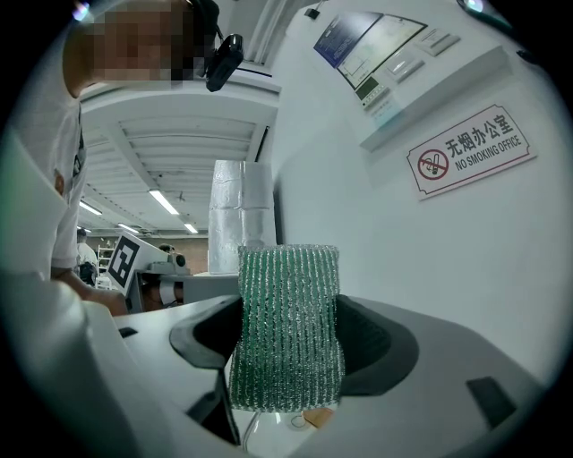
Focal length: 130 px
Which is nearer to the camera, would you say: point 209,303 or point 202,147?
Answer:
Point 209,303
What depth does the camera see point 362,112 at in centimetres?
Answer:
26.6 cm
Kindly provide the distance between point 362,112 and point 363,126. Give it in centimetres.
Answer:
4.9 cm
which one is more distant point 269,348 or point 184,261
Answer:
Point 184,261
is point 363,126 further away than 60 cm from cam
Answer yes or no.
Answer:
No
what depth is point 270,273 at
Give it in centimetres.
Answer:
10.8 cm
